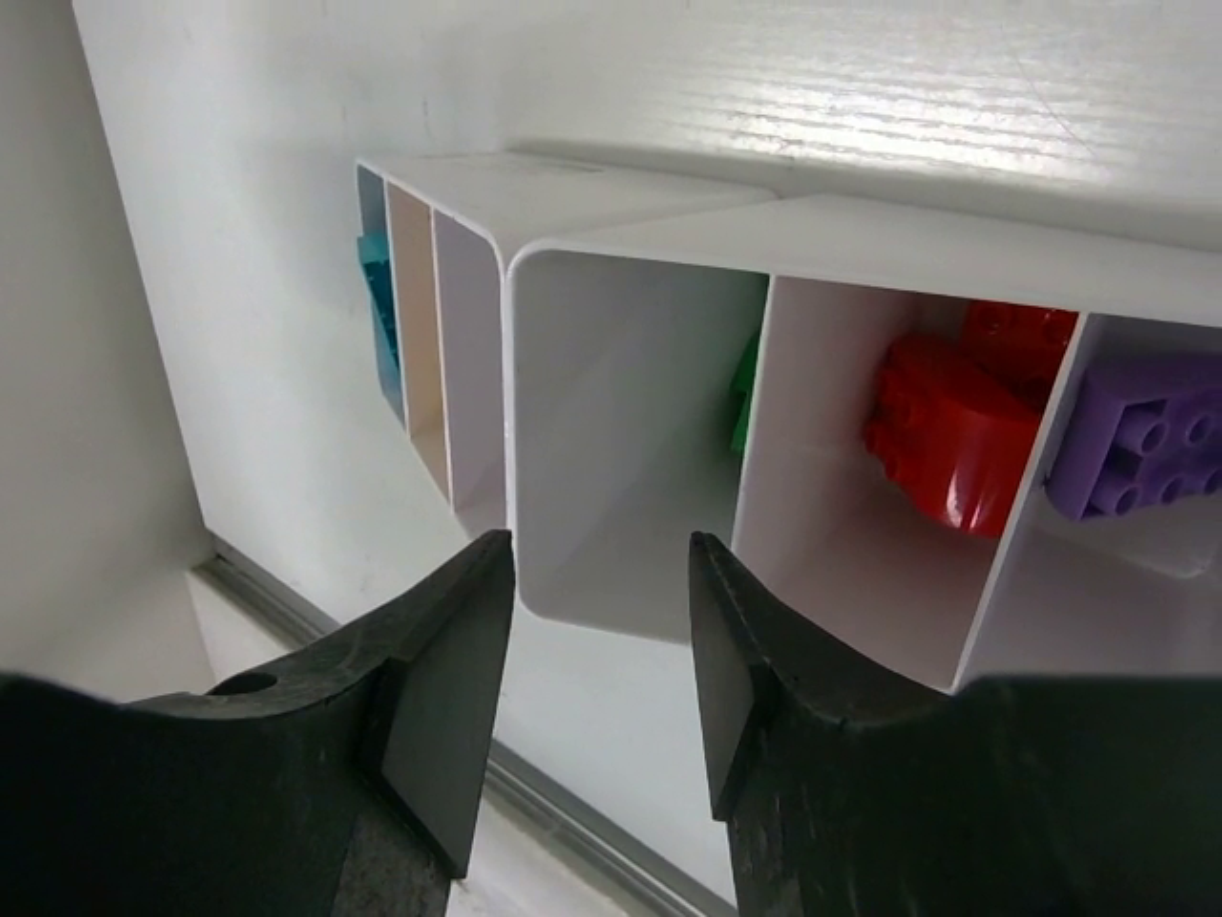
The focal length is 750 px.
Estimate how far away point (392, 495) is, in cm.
47.5
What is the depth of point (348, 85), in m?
0.37
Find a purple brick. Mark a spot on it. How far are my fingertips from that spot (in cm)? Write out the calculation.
Where the fingertips would meet: at (598, 549), depth: about 14.9 cm
Purple brick: at (1142, 434), depth: about 15.9 cm
Forward = object depth - fingertip depth = 15.9 - 14.9 = 1.0 cm
Right of the fingertips: about 11.6 cm
Down from the fingertips: about -2.3 cm
Total distance = sqrt(forward^2 + right^2 + down^2) = sqrt(1.0^2 + 11.6^2 + (-2.3)^2) = 11.9 cm
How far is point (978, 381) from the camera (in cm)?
18.8
